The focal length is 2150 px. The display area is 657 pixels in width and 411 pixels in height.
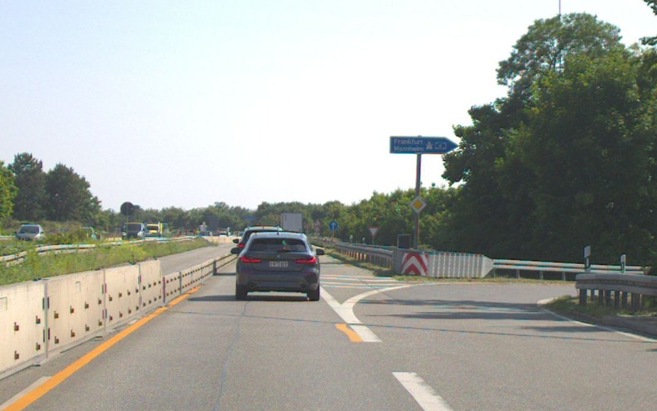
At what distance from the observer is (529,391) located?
19486mm

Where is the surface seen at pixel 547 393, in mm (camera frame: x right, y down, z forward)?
(1962, 1677, 19298)

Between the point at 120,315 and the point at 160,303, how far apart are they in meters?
6.68

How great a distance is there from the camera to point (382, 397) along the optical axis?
1871 cm

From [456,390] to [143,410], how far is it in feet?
11.3

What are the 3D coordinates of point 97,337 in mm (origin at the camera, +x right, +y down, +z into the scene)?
(-2771, 1570, 25698)

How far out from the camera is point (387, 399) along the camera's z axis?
18.4 meters

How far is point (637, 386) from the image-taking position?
2032cm

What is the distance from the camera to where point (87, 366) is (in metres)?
22.3

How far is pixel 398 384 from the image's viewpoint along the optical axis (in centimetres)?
2007

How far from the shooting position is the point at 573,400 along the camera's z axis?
18.6m

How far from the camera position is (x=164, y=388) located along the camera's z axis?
19.5 meters

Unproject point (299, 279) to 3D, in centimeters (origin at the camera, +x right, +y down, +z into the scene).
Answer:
(-60, 150, 4391)

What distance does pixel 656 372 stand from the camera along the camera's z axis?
22.2 m

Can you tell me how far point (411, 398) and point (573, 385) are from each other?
2.23 meters
